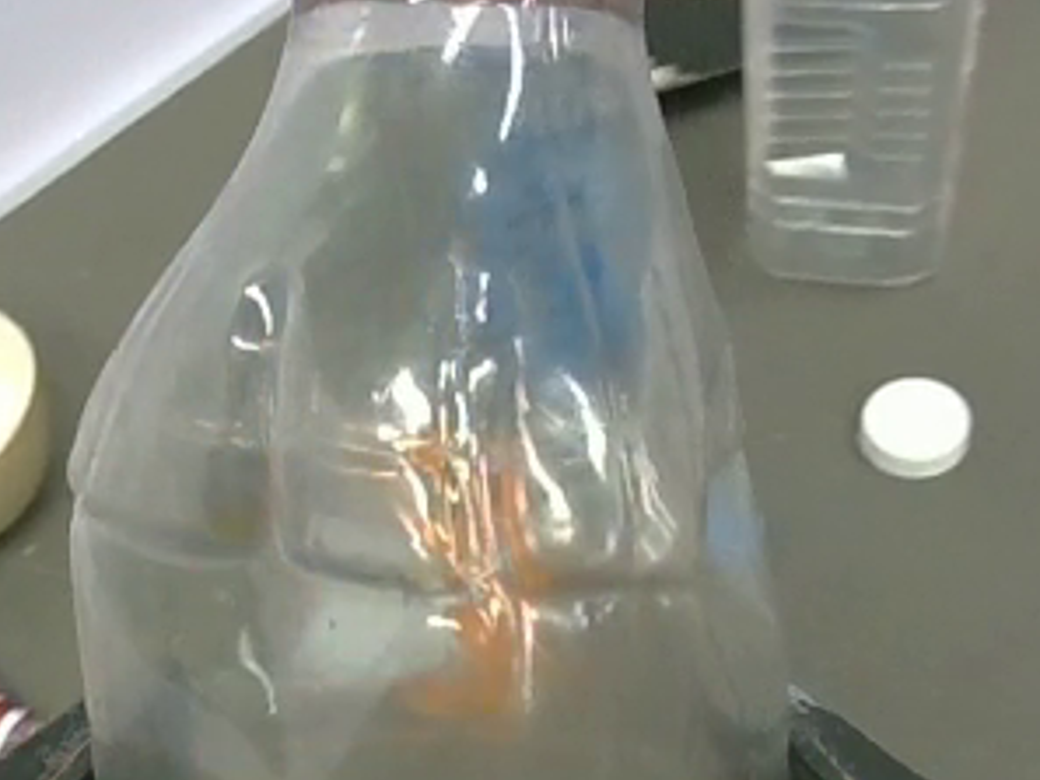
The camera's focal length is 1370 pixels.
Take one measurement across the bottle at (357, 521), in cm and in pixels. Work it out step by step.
True span ≈ 5.1 cm
Endpoints: (77, 531), (752, 507)
Span in the image = sqrt((752 - 77)^2 + (531 - 507)^2) = 675 px
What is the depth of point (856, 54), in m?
0.49
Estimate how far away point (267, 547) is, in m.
0.09
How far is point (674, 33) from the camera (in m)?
0.68
